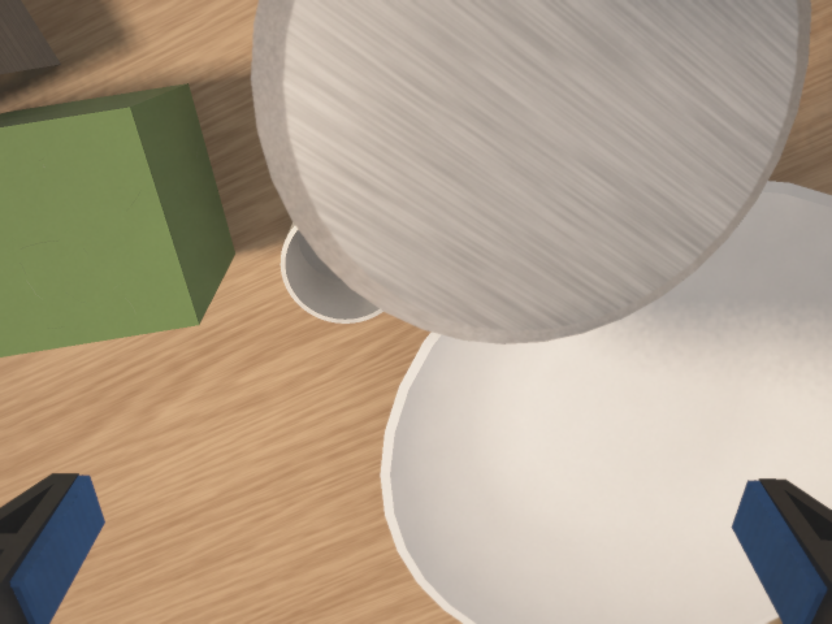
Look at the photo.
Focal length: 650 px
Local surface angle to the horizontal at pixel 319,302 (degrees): 88°
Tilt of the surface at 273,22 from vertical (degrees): 45°
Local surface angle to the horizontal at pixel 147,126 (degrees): 90°
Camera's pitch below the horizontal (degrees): 65°
